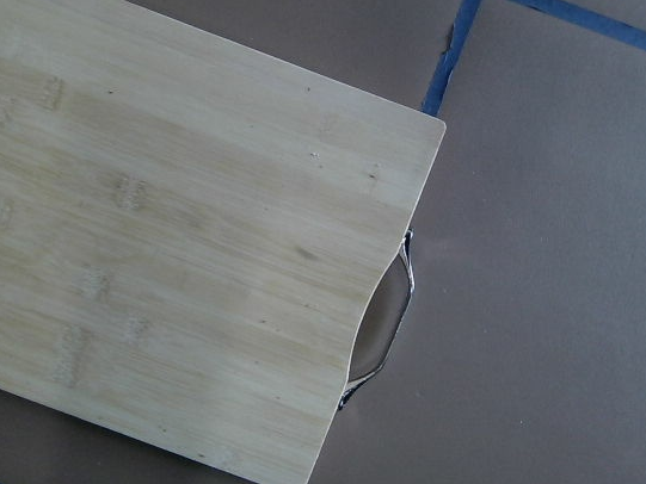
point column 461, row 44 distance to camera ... 325 millimetres
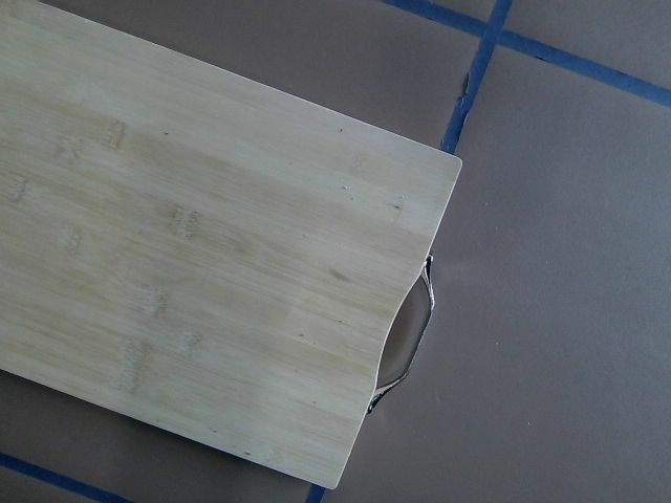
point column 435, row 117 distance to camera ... 325 millimetres
